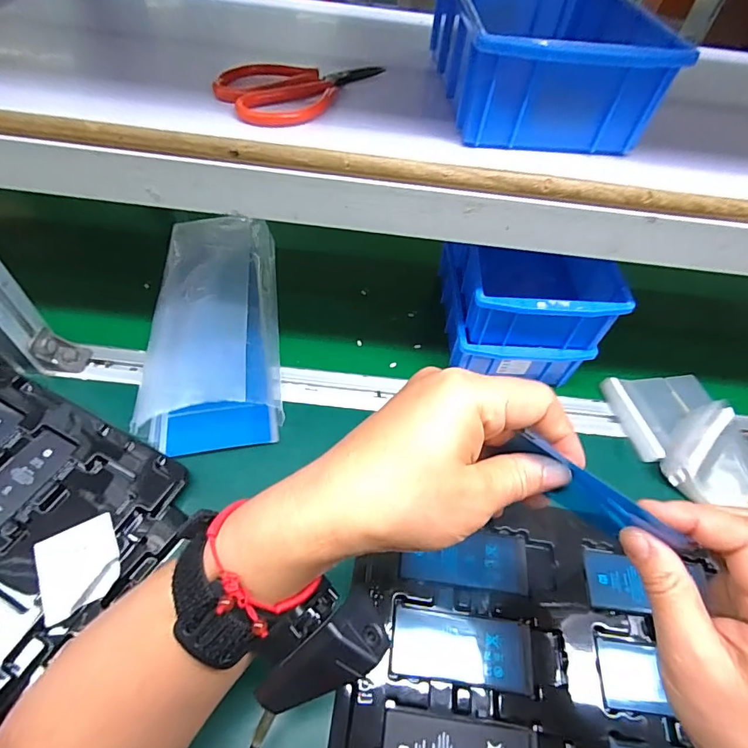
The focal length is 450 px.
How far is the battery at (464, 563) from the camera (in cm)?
35.9
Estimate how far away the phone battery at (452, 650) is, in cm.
32.2
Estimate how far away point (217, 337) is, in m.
0.42
